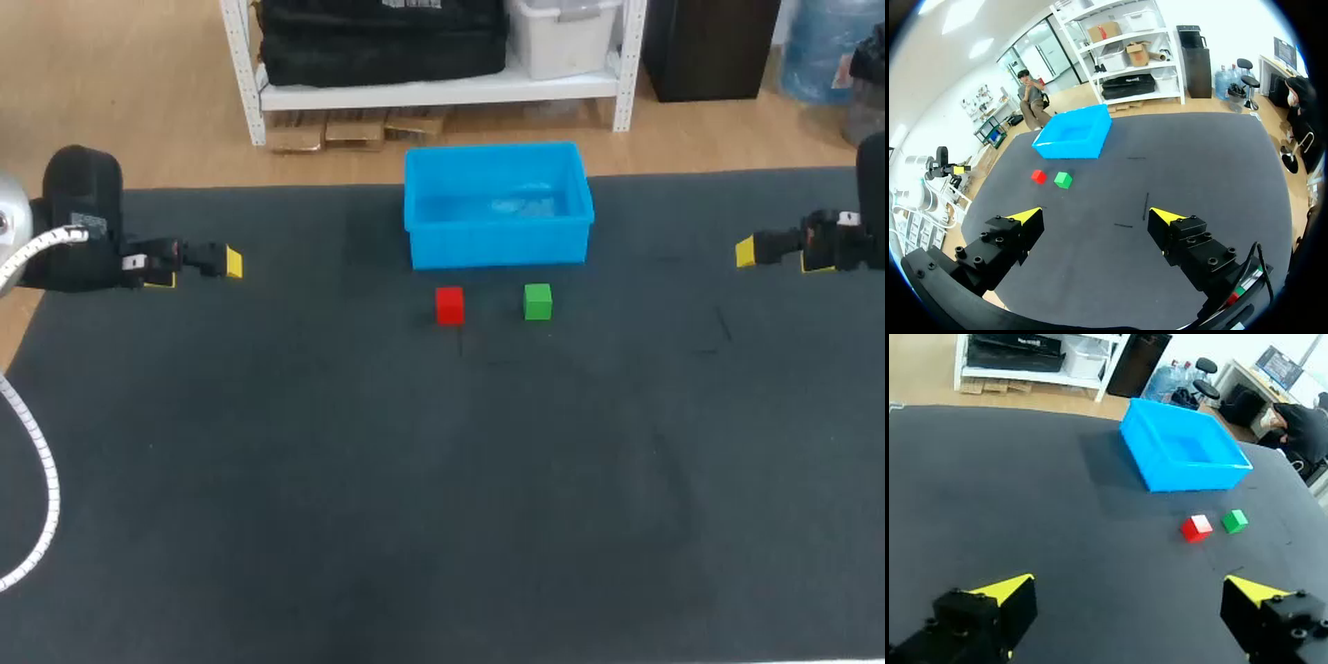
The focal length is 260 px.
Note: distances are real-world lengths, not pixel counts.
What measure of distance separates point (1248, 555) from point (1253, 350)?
9.788ft

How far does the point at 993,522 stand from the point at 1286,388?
3228 mm

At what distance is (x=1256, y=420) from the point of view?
2.847 m

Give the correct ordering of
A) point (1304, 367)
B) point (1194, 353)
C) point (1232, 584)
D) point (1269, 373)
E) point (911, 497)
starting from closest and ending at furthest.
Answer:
point (1232, 584), point (911, 497), point (1194, 353), point (1269, 373), point (1304, 367)

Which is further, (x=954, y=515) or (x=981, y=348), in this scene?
(x=981, y=348)

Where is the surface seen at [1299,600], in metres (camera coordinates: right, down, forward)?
(0.055, 0.031, 0.056)

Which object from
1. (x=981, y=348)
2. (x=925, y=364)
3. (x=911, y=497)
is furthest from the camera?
(x=925, y=364)

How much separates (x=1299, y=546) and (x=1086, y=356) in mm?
1701

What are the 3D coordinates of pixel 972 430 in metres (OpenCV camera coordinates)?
(-0.207, -0.099, 0.341)

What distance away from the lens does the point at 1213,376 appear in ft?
8.063

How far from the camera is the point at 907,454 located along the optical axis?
0.876ft

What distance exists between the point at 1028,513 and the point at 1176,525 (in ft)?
0.703

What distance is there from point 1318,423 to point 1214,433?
1574mm

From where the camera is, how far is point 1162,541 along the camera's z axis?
0.349m

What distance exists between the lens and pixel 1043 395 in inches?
67.99

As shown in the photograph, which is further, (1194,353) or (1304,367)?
(1304,367)

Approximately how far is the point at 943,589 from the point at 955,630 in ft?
0.615

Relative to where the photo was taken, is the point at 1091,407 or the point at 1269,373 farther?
the point at 1269,373

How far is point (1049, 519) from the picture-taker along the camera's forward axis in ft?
0.999

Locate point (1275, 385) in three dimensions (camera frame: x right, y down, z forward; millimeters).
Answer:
(1952, -1327, 2363)

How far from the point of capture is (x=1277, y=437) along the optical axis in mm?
1784

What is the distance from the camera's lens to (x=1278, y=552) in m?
0.432

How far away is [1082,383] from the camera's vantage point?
69.92 inches
